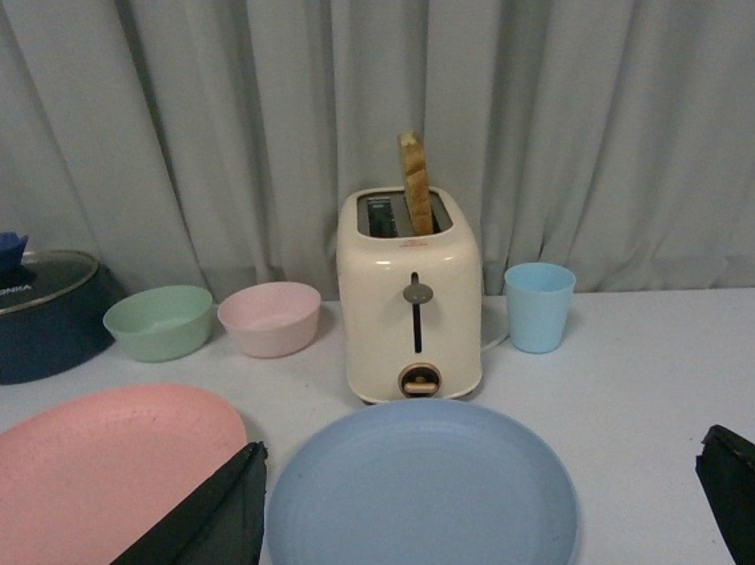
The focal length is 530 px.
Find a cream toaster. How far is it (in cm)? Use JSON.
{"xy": [410, 287], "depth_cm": 42.7}
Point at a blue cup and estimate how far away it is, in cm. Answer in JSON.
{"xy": [534, 332], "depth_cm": 58.4}
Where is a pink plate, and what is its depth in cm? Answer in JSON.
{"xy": [90, 472], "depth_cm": 44.8}
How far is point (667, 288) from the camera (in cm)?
73.1
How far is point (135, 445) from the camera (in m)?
0.475
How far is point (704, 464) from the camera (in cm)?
9.9
